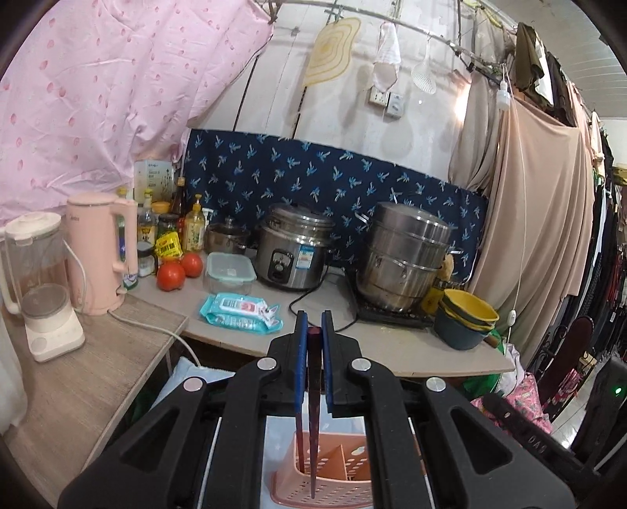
1. Relative to the camera, is the surface at (125, 241) nearer than the surface at (256, 337)? Reply YES or NO.
YES
2. Which lies at the greater depth: the surface at (238, 383) or the surface at (496, 297)? Answer in a sentence.
My answer is the surface at (496, 297).
3. How far is the surface at (496, 297) from the surface at (424, 359)? Use cm. Round it. Tell me briefly.
~73 cm
4. From the camera, how far is the surface at (120, 325)? Use cm. Round it. Answer in a sentence.
The depth is 36 cm.
5. I'm checking: the surface at (424, 359) further than 100 cm from the camera? Reply YES or NO.
NO
